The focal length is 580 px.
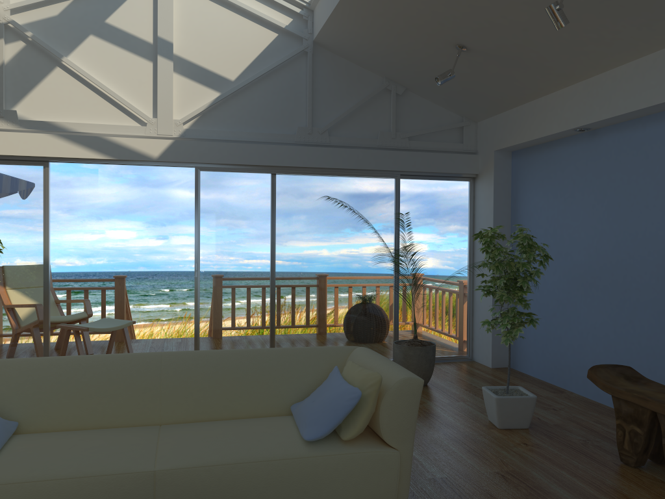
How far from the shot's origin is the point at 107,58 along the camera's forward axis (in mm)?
5262

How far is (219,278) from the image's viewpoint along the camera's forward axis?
18.1ft

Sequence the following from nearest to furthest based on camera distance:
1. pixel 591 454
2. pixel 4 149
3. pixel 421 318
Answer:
pixel 591 454 < pixel 4 149 < pixel 421 318

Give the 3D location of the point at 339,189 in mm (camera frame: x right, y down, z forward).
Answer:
(69, -605, 5800)

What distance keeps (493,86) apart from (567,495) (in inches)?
139

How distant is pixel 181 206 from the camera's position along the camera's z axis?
38.7ft

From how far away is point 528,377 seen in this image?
5.44 meters

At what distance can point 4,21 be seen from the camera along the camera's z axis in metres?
5.00

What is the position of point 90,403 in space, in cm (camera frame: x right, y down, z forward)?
(-122, 78, 291)

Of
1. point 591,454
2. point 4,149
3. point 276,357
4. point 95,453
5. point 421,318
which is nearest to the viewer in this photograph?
point 95,453

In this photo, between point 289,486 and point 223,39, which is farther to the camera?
point 223,39

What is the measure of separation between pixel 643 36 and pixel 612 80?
52 cm

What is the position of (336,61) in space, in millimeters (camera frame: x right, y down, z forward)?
(36, -1894, 5801)

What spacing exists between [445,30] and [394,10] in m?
0.43

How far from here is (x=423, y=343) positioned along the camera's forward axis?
509 centimetres

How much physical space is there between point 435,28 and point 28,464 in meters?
4.03

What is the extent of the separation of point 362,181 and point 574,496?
12.0 feet

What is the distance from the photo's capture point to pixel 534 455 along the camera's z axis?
3.47 metres

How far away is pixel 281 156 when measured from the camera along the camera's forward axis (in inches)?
220

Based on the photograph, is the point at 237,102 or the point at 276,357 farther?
the point at 237,102

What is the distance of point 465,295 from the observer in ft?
20.4

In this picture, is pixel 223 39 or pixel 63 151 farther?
pixel 223 39

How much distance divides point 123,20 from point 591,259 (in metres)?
4.63
